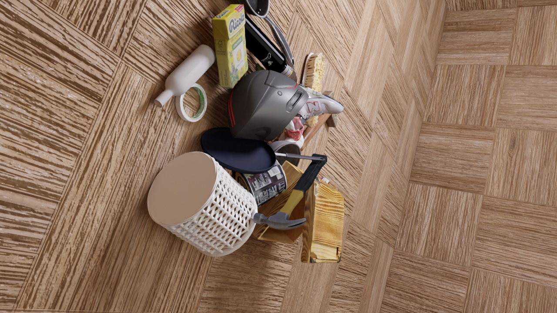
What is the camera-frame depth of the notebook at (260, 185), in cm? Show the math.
Edge pixels: (244, 187), (280, 165)
Physical size across the view ≈ 13.2 cm
Size in pixels = sqrt((280 - 244)^2 + (187 - 165)^2) = 42 px
Focal length ≈ 400 px
Distance from the camera = focal length * physical size / size in pixels = 400 * 13.2 / 42 = 125.7 cm
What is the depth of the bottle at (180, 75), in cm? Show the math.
Edge pixels: (156, 104), (212, 49)
Physical size across the view ≈ 18.2 cm
Size in pixels = sqrt((212 - 156)^2 + (104 - 49)^2) = 78 px
Distance from the camera = focal length * physical size / size in pixels = 400 * 18.2 / 78 = 93.3 cm
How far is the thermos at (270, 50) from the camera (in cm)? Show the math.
Edge pixels: (245, 29), (296, 80)
Physical size across the view ≈ 19.9 cm
Size in pixels = sqrt((296 - 245)^2 + (80 - 29)^2) = 72 px
Distance from the camera = focal length * physical size / size in pixels = 400 * 19.9 / 72 = 110.6 cm
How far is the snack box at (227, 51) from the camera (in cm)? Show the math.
Edge pixels: (226, 7), (234, 85)
Physical size across the view ≈ 19.6 cm
Size in pixels = sqrt((234 - 226)^2 + (85 - 7)^2) = 78 px
Distance from the camera = focal length * physical size / size in pixels = 400 * 19.6 / 78 = 100.5 cm
